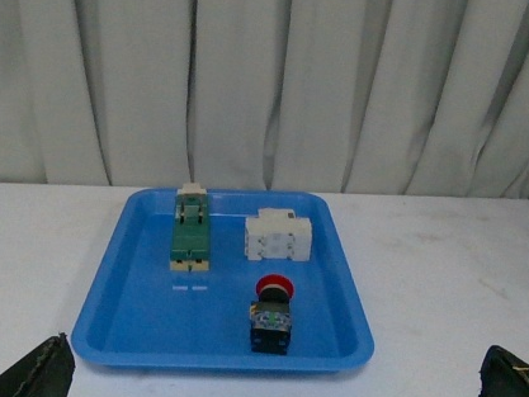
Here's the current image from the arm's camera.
| the white breaker block located at [274, 236]_width (metres) | 0.075 |
| farther item, the white breaker block located at [274, 236] vs the button | white breaker block |
| the green-and-cream switch block located at [188, 236] z distance from camera (metres) | 0.578 |
| true distance the button located at [273, 315] to the white breaker block located at [274, 236] (metres) | 0.140 |
| the blue tray z distance from camera (metres) | 0.488 |
